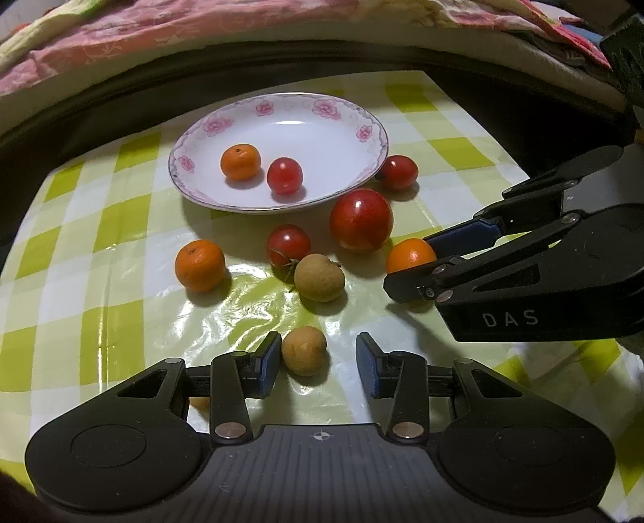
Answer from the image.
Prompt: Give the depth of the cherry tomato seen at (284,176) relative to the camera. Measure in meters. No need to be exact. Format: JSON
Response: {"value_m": 0.21}

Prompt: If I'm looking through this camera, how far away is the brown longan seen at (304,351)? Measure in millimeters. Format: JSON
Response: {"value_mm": 147}

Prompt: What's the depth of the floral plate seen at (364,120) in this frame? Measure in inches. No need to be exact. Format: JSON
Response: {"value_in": 10}

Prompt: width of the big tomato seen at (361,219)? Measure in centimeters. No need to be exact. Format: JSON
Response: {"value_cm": 4}

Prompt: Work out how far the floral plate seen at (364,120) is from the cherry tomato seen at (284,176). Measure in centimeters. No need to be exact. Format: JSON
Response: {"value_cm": 10}

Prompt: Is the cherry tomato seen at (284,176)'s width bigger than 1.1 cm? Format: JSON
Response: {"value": true}

